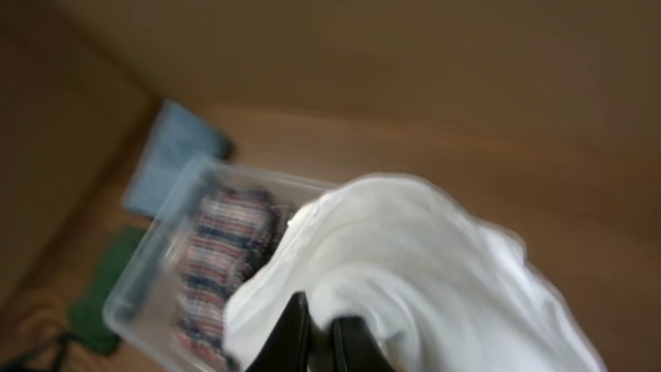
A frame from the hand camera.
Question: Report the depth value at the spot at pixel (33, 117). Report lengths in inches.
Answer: 30.3in

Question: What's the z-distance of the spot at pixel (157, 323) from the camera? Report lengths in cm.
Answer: 50.5cm

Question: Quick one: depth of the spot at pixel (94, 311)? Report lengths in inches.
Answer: 24.2in

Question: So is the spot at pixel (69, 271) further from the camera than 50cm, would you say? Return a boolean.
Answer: true

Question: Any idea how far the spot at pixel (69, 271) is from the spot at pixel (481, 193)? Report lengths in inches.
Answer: 34.2in

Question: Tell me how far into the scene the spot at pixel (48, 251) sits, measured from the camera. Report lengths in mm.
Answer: 815mm

